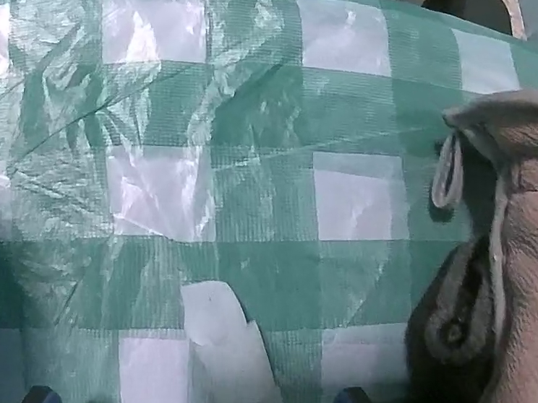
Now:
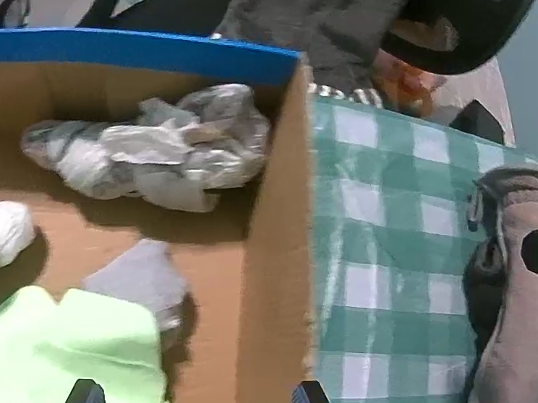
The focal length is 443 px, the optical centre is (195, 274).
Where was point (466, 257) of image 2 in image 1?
[420, 284]
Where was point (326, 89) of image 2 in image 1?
out of view
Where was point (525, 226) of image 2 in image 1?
out of view
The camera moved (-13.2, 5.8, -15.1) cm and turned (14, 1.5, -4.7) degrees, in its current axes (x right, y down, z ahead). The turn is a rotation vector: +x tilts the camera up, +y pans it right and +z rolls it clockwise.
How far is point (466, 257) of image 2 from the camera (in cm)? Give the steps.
In image 1: (420, 284)
Lens distortion: too large to triangulate
Estimated depth ≈ 29.5 cm
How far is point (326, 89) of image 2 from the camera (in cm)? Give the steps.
In image 1: out of view, so can't triangulate
Estimated depth ≈ 52.6 cm
